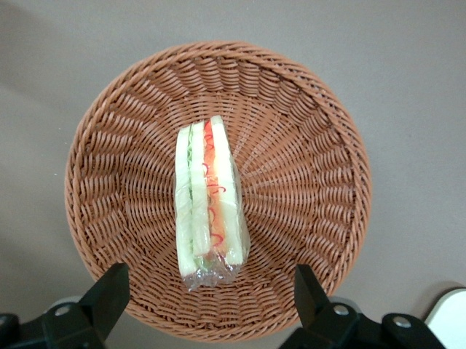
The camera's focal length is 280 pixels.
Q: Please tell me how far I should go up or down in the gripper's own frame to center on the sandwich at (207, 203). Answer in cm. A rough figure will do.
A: The up/down offset of the sandwich at (207, 203) from the tool axis, in the end effector's frame, is 2 centimetres up.
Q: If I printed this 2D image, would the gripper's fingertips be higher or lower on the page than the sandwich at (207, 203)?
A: In the 2D image, the gripper's fingertips appear lower than the sandwich at (207, 203).
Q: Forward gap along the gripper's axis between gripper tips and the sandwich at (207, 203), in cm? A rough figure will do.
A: The remaining forward travel before the fingers are even with the sandwich at (207, 203) is 6 centimetres.
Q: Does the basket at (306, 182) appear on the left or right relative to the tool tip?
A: Relative to my fingers, the basket at (306, 182) is on my right.
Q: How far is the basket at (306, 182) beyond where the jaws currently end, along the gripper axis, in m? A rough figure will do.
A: The remaining forward travel before the fingers are even with the basket at (306, 182) is 0.15 metres.
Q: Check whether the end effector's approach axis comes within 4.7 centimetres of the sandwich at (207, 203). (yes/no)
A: Yes
